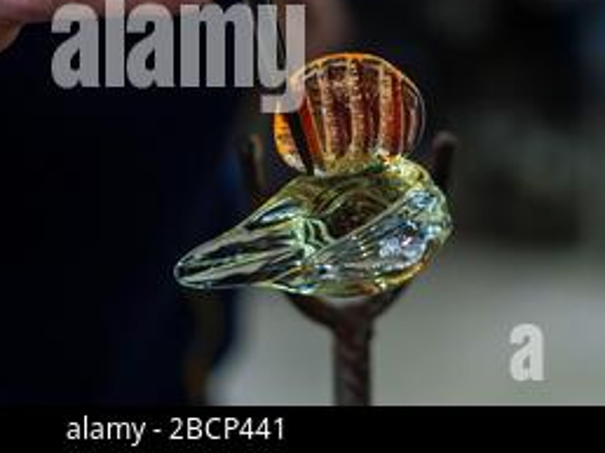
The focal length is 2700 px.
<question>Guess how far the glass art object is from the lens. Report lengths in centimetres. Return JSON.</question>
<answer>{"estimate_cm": 82.7}</answer>
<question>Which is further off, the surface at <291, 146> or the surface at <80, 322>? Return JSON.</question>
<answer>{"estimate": "surface at <80, 322>"}</answer>
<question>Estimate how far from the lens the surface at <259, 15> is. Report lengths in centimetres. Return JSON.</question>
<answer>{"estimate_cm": 82.0}</answer>
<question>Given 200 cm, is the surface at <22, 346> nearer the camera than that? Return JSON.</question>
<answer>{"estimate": true}</answer>
